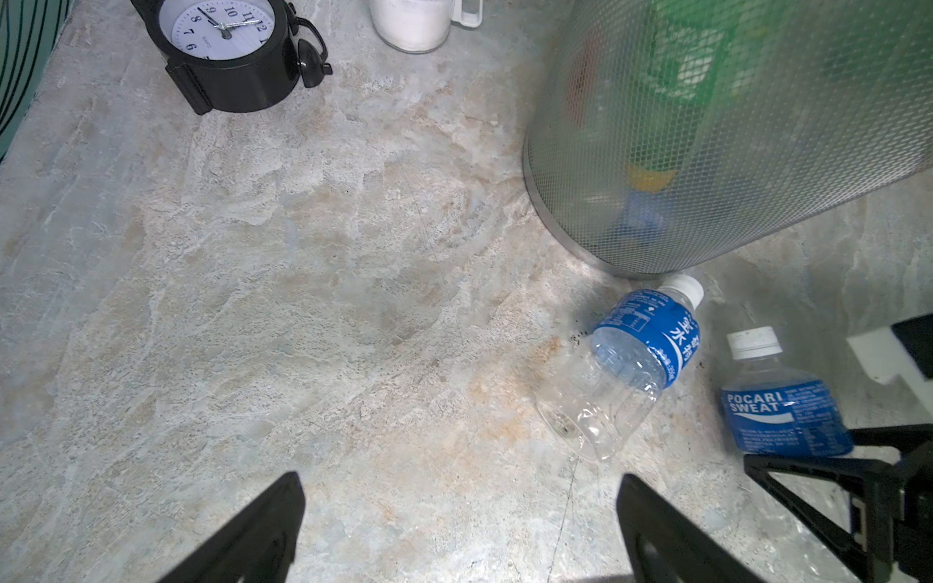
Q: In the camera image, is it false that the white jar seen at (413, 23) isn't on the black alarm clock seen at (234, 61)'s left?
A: No
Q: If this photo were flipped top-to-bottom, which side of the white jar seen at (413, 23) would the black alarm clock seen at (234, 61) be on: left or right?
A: Left
